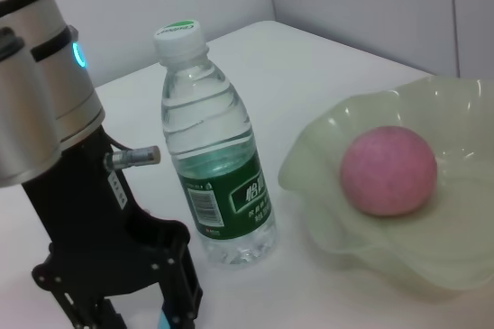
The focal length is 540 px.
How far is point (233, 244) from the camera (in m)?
0.39
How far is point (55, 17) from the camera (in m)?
0.25
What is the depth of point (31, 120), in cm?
20.9
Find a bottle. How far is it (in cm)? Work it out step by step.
Location: (209, 149)
Edge pixels: (171, 155), (253, 130)
Size in the image = √((253 - 171)² + (155 - 130)²) = 86 px
Real size ≈ 5.8 cm
Distance = focal length × real size / size in the image = 540 × 5.8 / 86 = 36.4 cm
